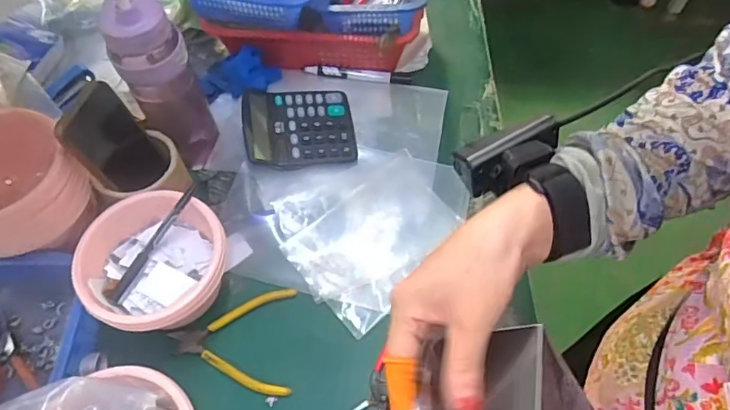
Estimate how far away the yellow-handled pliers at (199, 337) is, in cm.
59.1
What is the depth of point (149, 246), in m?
0.564
